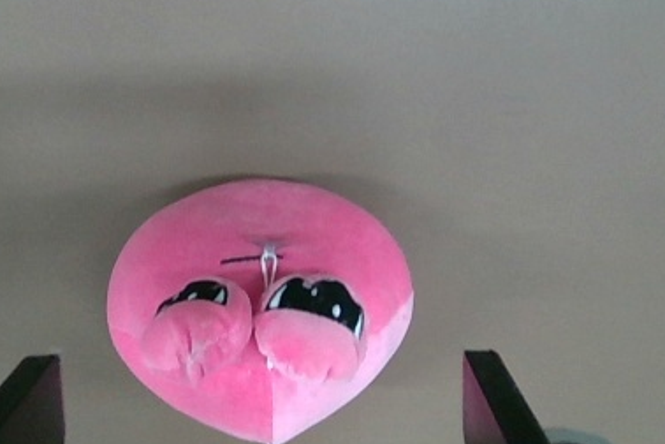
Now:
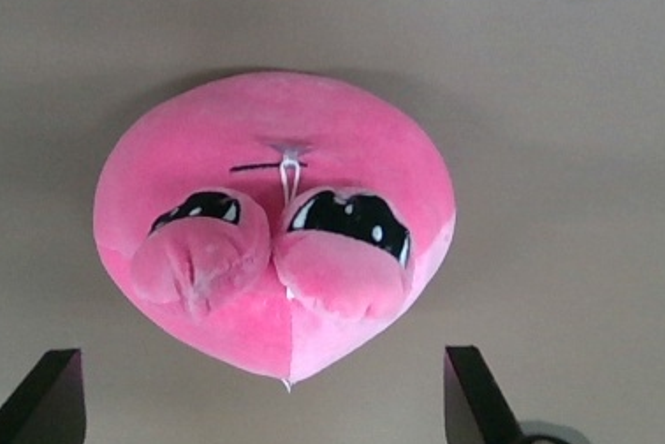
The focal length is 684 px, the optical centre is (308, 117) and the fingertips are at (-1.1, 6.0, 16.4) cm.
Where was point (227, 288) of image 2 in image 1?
[217, 356]
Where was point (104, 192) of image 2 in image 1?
[116, 284]
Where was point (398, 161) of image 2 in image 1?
[360, 252]
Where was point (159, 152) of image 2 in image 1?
[162, 249]
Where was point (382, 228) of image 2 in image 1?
[340, 306]
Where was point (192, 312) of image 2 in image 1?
[190, 377]
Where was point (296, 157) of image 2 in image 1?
[274, 251]
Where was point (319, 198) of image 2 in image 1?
[290, 283]
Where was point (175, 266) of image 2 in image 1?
[176, 339]
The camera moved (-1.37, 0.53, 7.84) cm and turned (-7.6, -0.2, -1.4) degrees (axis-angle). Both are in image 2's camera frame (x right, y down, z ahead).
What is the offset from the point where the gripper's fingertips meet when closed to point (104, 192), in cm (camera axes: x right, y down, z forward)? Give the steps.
Same point in image 1: (116, 284)
Lens distortion: small
Without the rotation = (116, 284) rotated by (7.6, 0.2, 1.4) degrees = (120, 186)
Disparity in x = 120 - 104 = 16 px
Pixels from centre = 120 - 308 = -188 px
Depth = (focal length · move right - pixels from centre · move ahead) / disparity = (684 · (-1.37) - (-188) · 7.84) / 16 = (-937.08 - (-1473.92)) / 16 = 536.84 / 16 = 33.6 cm
Right of the camera = (x - centre x) · depth / focal length = (104 - 308) · 33.6 / 684 = -10.0 cm
Down from the camera = (y - centre y) · depth / focal length = (192 - 117) · 33.6 / 684 = 3.7 cm
Offset = (right, down, depth) - fingertips = (-10.0, 3.7, 33.6) - (-1.1, 6.0, 16.4) = (-8.9, -2.3, 17.2) cm
Would closing now pinch that exact spot? no
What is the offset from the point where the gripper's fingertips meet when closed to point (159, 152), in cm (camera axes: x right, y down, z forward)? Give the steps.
Same point in image 1: (162, 249)
Lens distortion: small
Without the rotation = (162, 249) rotated by (7.6, 0.2, 1.4) degrees = (165, 153)
Disparity in x = 165 - 159 = 6 px, too small to triangulate
Depth by eye ≈ 31.8 cm
Right of the camera = (x - centre x) · depth / focal length = (159 - 308) · 31.8 / 684 = -6.9 cm
Down from the camera = (y - centre y) · depth / focal length = (152 - 117) · 31.8 / 684 = 1.6 cm
Offset = (right, down, depth) - fingertips = (-6.9, 1.6, 31.8) - (-1.1, 6.0, 16.4) = (-5.8, -4.4, 15.4) cm
Would closing now pinch that exact spot? no
